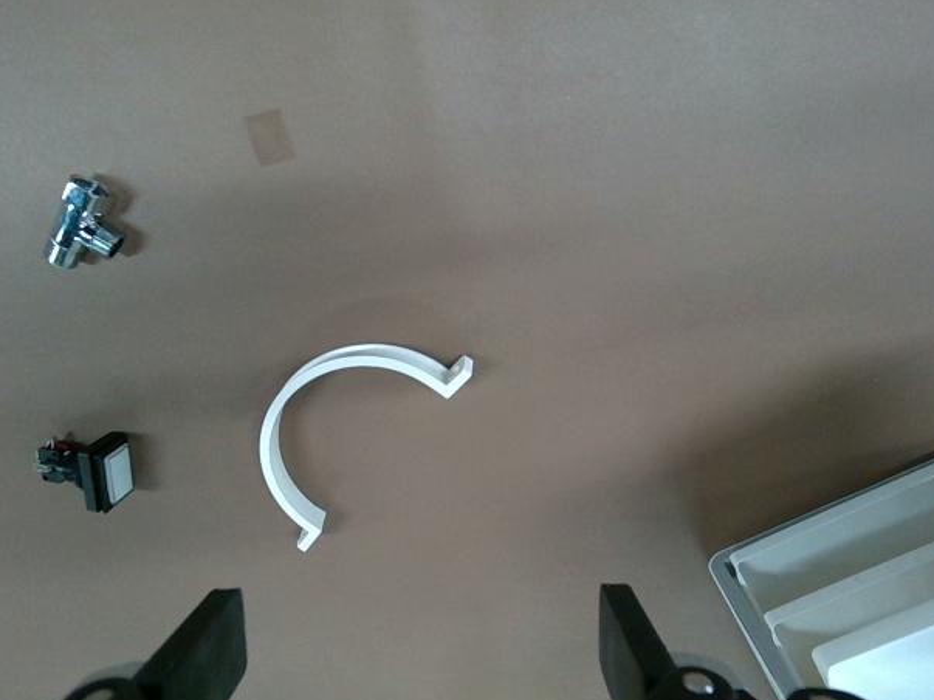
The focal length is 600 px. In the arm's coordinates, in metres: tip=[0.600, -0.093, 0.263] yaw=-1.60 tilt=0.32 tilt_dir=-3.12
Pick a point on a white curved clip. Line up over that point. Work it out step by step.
White curved clip: at (446, 380)
Going straight down, the gripper lands at: (440, 305)
Offset right in the image ≈ 0.003 m
Offset up in the image ≈ -0.050 m
Image right, in the arm's axes = (cos(yaw), sin(yaw)) = (cos(-1.60), sin(-1.60)) = (-0.029, -1.000)
Image up, in the arm's axes = (-sin(yaw), cos(yaw)) = (1.000, -0.029)
Move = offset right × image right + offset up × image up = 0.003 × (-0.029, -1.000) + (-0.050) × (1.000, -0.029) = (-0.050, -0.002) m
New position = tip + move = (0.600, -0.093) + (-0.050, -0.002) = (0.550, -0.095) m
Distance to move = √((-0.050)² + (-0.002)²) = 0.050 m
Lined up to begin with (within 0.02 m)? 0.050 ≥ 0.02, so no
